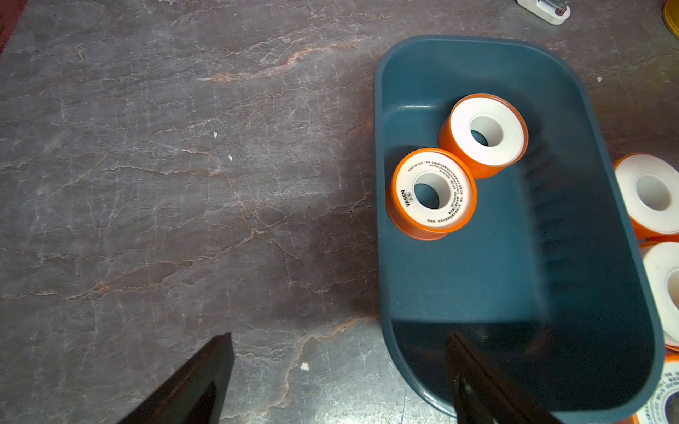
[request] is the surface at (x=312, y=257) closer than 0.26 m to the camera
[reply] Yes.
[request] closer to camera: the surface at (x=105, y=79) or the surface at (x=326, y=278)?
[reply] surface at (x=326, y=278)
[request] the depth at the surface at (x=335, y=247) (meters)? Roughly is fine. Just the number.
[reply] 0.21
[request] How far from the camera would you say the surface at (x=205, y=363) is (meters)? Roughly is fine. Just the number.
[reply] 0.08
